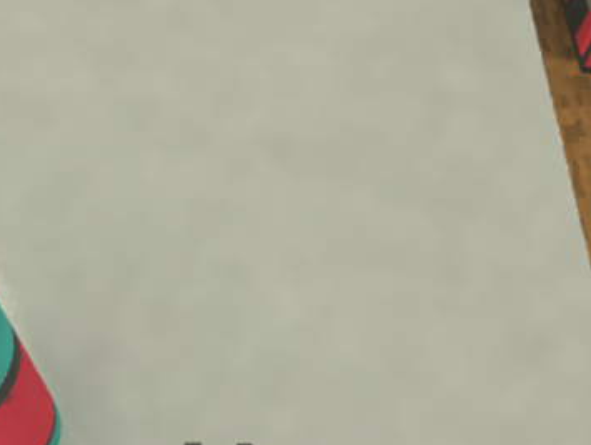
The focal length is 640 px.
Q: camera distance: the spot at pixel (355,19) less than the spot at pixel (493,155)?
A: no
Q: the spot at pixel (127,172) further than 0.3 m from cam
A: yes
Q: camera to the spot at pixel (581,252) distance pls
A: I'd say 0.472 m.
Q: Camera distance of the spot at pixel (437,100)?
A: Approximately 0.554 m.
Q: How far from the camera would you say the spot at pixel (45,27) is?
A: I'd estimate 0.572 m.
Q: camera to the spot at pixel (533,77) distance pls
A: Depth: 0.581 m.
Q: What's the length of the vector from the spot at pixel (355,19) to the spot at pixel (581,252)?
A: roughly 0.290 m
